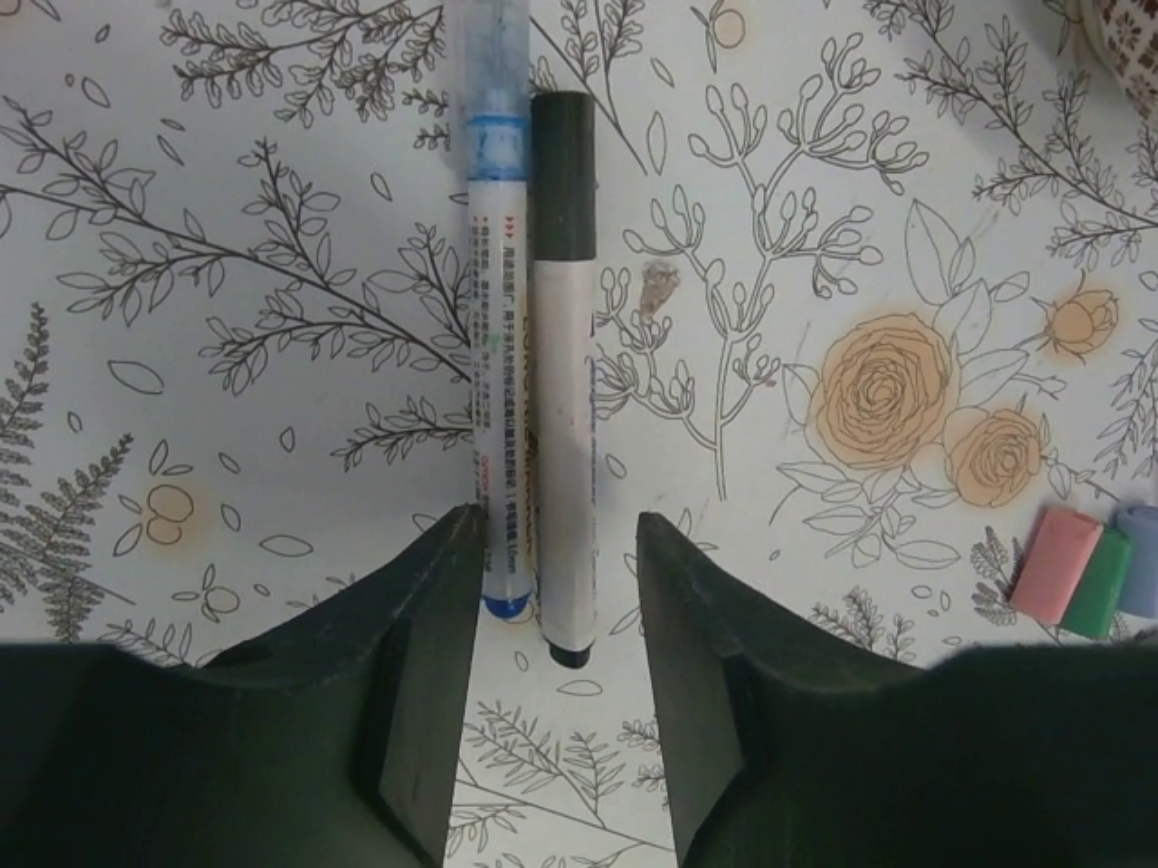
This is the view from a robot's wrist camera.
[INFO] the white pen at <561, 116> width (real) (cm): 1
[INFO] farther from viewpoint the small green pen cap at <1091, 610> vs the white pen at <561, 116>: small green pen cap
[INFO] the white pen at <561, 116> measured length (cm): 12
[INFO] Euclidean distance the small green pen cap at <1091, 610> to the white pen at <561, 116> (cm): 19
